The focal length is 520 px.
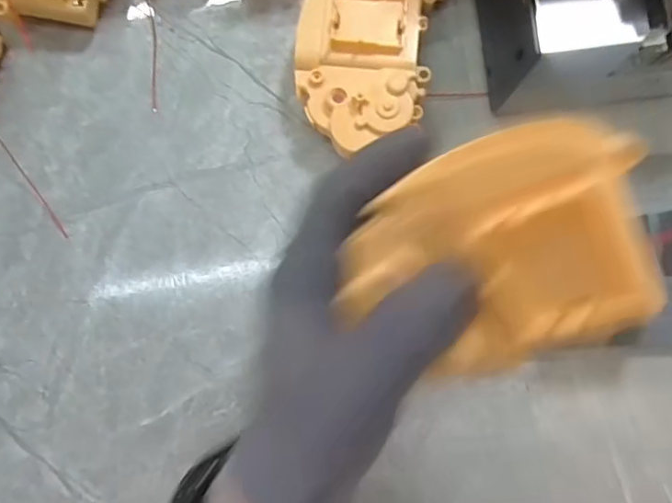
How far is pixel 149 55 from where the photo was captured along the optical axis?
325mm

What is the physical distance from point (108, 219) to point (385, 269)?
218mm

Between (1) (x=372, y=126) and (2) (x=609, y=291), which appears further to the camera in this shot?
(1) (x=372, y=126)

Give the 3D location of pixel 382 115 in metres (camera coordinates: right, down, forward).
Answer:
(0.025, -0.073, 0.281)

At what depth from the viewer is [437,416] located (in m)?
0.301

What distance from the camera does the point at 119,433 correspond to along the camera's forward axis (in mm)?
305

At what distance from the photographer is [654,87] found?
29.2 centimetres

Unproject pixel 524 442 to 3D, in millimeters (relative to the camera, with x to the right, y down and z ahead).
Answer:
(109, 111, 301)

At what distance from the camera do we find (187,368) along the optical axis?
309 millimetres

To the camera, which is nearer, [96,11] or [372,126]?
[372,126]

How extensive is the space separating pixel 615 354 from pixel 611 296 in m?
0.168

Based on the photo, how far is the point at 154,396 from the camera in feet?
1.007

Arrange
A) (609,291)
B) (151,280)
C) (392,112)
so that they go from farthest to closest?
1. (151,280)
2. (392,112)
3. (609,291)

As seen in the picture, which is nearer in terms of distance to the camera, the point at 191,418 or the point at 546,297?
the point at 546,297

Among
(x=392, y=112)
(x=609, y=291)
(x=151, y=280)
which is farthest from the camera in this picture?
(x=151, y=280)

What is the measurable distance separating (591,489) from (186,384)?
24.3 centimetres

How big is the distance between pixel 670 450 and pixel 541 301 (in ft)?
0.693

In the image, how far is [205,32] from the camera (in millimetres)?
326

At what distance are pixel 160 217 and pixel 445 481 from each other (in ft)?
0.757

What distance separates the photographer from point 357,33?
291 millimetres

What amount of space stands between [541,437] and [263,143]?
0.240m

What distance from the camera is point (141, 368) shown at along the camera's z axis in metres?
0.308

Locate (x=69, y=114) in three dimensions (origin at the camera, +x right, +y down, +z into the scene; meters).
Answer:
(-0.168, -0.086, 0.324)
